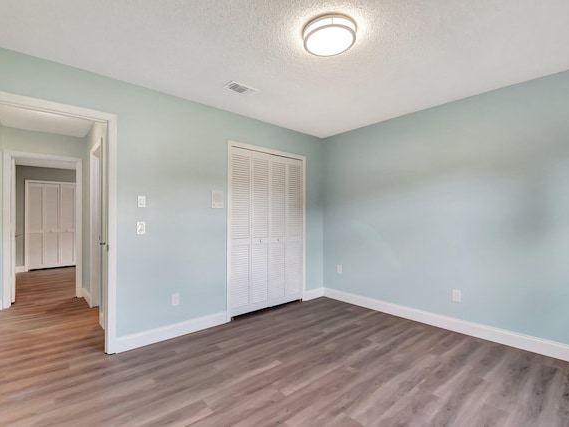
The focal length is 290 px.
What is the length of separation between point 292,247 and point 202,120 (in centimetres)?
208

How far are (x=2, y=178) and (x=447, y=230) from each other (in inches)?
221

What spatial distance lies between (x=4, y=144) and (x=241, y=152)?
10.7ft

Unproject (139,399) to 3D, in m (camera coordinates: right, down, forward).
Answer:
(-0.99, 1.27, 1.95)

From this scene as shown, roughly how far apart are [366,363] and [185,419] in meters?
1.47

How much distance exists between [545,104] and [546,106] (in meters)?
0.02

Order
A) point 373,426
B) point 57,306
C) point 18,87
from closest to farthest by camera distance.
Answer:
point 373,426 < point 18,87 < point 57,306

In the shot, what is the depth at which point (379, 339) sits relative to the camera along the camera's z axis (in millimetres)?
2904

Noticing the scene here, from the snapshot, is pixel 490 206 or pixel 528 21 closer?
pixel 528 21

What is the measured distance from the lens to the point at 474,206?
2.93 m

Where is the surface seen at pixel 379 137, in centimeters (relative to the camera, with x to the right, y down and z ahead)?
(126, -101, 379)

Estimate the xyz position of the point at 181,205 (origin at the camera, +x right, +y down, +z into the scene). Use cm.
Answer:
(-109, -8, 303)

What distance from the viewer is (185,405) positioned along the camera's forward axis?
74.5 inches

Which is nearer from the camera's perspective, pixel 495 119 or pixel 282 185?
pixel 495 119

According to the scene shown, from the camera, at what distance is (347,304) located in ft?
13.3

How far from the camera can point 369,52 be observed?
7.08 feet

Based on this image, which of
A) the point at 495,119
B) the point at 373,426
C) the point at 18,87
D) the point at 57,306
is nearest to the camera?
the point at 373,426

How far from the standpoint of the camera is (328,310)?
3800mm

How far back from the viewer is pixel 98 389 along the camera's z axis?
6.76 feet

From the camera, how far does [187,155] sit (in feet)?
10.1

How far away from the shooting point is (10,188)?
4.00 m

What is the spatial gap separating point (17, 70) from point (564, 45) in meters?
4.07

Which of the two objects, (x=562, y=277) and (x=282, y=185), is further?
(x=282, y=185)
